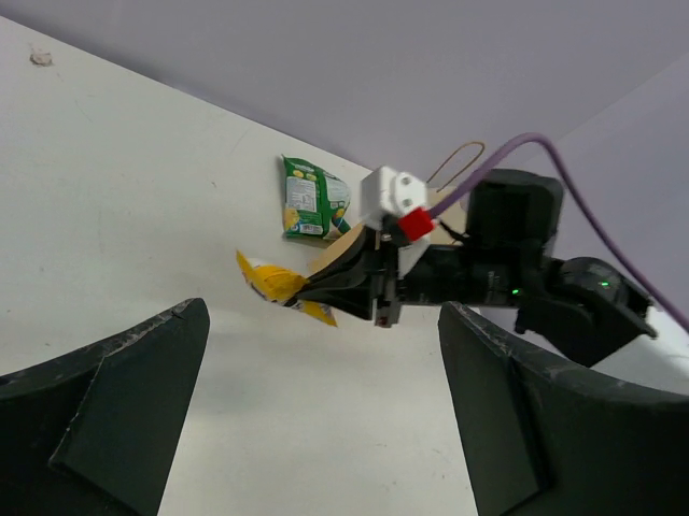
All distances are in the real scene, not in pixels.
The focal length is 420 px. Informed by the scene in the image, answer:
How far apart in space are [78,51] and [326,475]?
0.668 meters

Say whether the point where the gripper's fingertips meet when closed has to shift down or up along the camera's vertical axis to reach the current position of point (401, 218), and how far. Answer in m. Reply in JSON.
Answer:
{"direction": "up", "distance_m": 0.047}

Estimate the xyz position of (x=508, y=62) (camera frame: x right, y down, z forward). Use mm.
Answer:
(293, -340, 713)

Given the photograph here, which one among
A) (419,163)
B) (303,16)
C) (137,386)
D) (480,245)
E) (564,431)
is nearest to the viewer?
(564,431)

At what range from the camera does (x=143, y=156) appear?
575 mm

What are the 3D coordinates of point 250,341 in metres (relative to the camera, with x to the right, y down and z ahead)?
(-0.111, 0.102, 0.544)

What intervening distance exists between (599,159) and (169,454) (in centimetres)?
93.4

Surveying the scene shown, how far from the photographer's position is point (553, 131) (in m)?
0.873

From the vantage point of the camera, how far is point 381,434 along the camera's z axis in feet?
1.961

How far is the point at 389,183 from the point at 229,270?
0.338 metres

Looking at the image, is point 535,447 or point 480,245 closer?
point 535,447

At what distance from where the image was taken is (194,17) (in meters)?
0.588

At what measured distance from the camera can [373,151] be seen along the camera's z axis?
2.840ft

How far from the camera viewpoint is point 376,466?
568 millimetres

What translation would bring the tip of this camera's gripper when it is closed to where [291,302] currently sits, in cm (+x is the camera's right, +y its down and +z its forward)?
(-3.9, 2.3, 27.1)

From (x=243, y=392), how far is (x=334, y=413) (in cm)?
13.3

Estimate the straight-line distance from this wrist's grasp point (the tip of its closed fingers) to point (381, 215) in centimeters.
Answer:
16.0

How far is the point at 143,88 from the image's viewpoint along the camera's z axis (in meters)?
0.630

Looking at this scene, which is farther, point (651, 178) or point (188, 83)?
point (651, 178)

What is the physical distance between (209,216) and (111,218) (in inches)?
5.06

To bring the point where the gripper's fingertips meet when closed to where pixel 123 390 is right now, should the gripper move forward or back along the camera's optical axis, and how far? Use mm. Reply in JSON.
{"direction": "back", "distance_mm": 56}

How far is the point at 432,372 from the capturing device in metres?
0.722

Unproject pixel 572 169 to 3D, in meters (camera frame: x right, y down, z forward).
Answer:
(0.483, -0.191, 0.859)

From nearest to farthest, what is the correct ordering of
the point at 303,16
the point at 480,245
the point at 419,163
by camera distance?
the point at 480,245 → the point at 303,16 → the point at 419,163

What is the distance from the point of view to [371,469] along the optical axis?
563 millimetres

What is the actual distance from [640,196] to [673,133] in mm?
115

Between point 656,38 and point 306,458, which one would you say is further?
point 656,38
